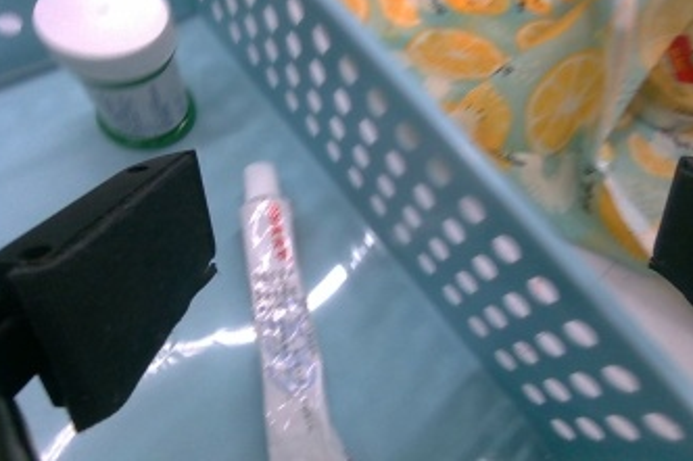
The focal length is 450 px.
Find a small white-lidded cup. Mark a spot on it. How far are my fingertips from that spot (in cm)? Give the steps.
Where the fingertips would meet: pixel (422, 191), depth ≈ 10.8 cm
Small white-lidded cup: pixel (103, 15), depth ≈ 15.2 cm
Ahead = object depth − fingertip depth = 15.2 − 10.8 = 4.4 cm
Right of the fingertips ≈ -10.6 cm
Down from the fingertips ≈ -6.2 cm
Distance = √(ahead² + right² + down²) = √(4.4² + (-10.6)² + (-6.2)²) = 13.0 cm
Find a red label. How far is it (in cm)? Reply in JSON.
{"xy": [687, 71], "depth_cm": 24.4}
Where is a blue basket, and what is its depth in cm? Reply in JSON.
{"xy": [610, 403], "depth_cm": 12.7}
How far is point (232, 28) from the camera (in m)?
0.201
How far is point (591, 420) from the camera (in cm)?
13.8
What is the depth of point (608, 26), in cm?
17.9
